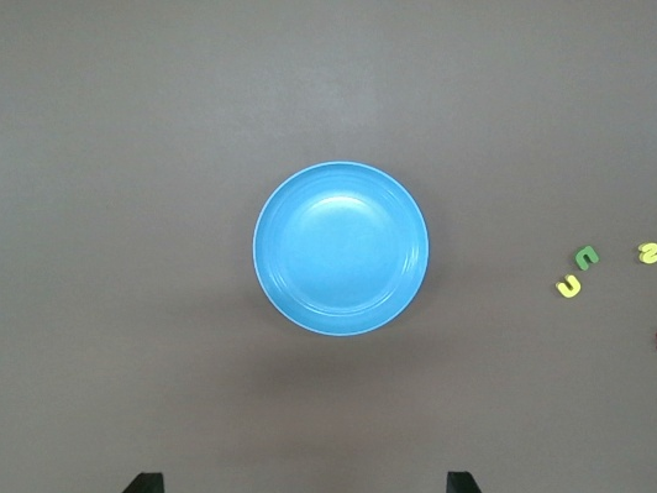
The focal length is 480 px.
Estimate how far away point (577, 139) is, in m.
0.539
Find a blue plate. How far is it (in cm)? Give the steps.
Position in the image: (340, 235)
Edge pixels: (253, 248), (427, 248)
Size in the image = 427 - 253 = 174 px
Actual size ≈ 19.6 cm
Depth = focal length * actual size / size in the image = 480 * 19.6 / 174 = 54.1 cm
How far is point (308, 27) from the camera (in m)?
0.506
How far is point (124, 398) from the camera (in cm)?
60.2
